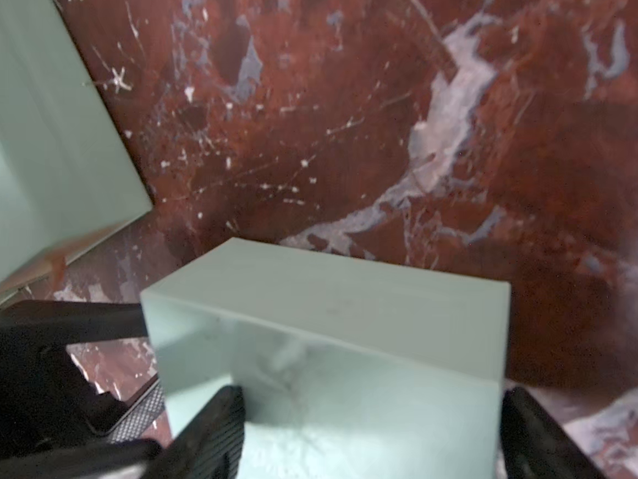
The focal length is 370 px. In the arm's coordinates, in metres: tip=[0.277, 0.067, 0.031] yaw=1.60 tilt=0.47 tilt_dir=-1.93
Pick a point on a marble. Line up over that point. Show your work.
Marble: at (560, 77)
Where the gripper would land: (369, 402)
Offset right in the picture ~ 0.034 m
Offset up in the picture ~ 0.075 m
Picture right, in the arm's axes = (cos(yaw), sin(yaw)) = (cos(1.60), sin(1.60)) = (-0.029, 1.000)
Picture up, in the arm's axes = (-sin(yaw), cos(yaw)) = (-1.000, -0.029)
Move = offset right * picture right + offset up * picture up = 0.034 * (-0.029, 1.000) + 0.075 * (-1.000, -0.029) = (-0.076, 0.032) m
Target = tip + move = (0.277, 0.067) + (-0.076, 0.032) = (0.201, 0.099) m
Distance to move = sqrt((-0.076)**2 + 0.032**2) = 0.082 m
Lined up already (within 0.02 m)? 0.082 >= 0.02, so no
